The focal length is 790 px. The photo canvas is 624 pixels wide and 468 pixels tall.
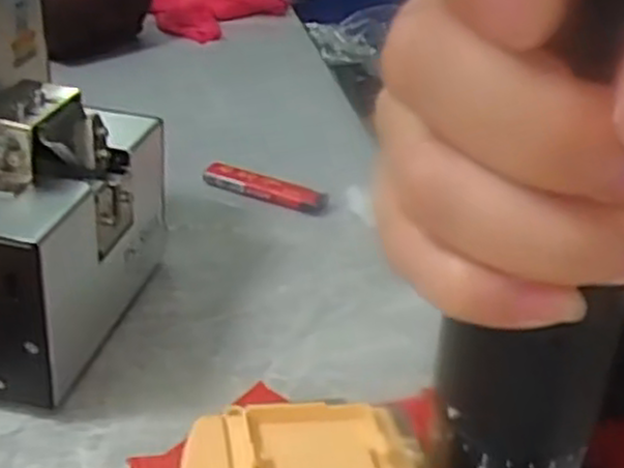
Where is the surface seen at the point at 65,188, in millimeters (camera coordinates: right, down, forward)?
(-97, -18, 316)

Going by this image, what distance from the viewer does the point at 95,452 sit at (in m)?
0.31

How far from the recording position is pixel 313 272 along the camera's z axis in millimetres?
423

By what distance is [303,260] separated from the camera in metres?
0.43

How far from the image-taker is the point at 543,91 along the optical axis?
0.379ft

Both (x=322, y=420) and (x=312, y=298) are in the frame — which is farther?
(x=312, y=298)

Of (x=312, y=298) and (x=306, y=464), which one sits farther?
(x=312, y=298)

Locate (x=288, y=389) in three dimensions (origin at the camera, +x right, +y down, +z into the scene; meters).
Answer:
(-0.010, 0.068, 0.344)

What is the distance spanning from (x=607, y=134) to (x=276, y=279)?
12.19 inches

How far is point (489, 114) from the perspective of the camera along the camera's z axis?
0.397 ft

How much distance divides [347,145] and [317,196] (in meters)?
0.10

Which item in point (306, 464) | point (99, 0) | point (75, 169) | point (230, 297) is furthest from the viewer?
point (99, 0)

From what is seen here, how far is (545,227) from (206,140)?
0.46 meters

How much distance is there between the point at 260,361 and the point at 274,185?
0.522 feet

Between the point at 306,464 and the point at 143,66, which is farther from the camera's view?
the point at 143,66

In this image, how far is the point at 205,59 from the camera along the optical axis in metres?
0.72

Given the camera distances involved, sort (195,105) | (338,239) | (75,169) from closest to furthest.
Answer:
(75,169) → (338,239) → (195,105)

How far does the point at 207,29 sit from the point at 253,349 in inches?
19.00

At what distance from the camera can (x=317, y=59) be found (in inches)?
29.17

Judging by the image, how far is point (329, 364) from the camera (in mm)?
360

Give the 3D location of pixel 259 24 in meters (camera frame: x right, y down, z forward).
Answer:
(-0.054, -0.216, 0.818)

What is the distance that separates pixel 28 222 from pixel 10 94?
3.27 inches

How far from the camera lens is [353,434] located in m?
0.24
